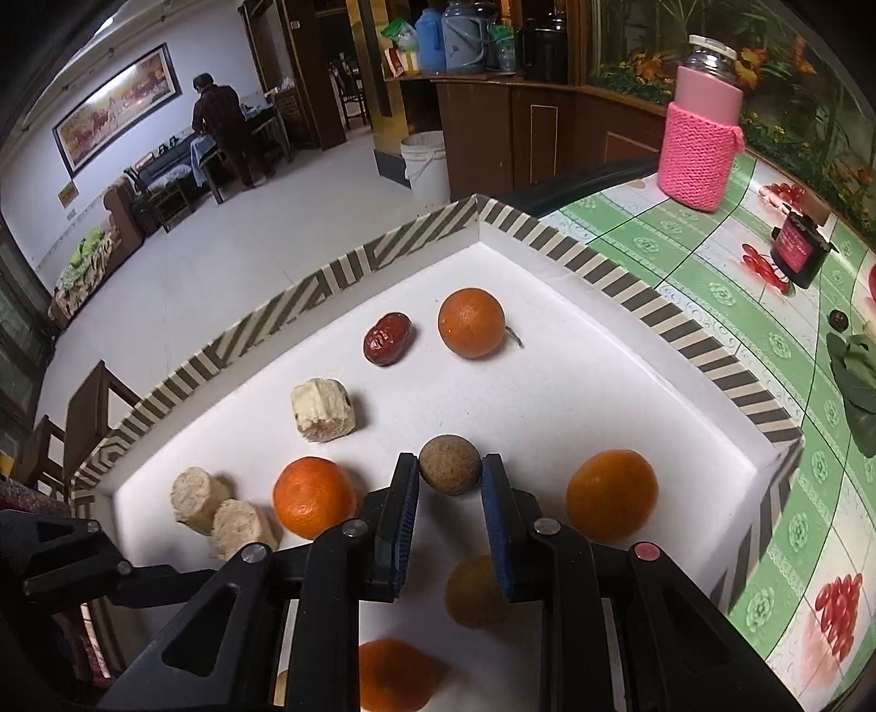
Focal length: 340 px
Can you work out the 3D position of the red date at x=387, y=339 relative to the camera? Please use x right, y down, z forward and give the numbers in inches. (-1.1, -0.7, 6.1)
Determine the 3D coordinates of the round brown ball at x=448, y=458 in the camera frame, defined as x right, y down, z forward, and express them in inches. (0.0, 1.1, 4.5)
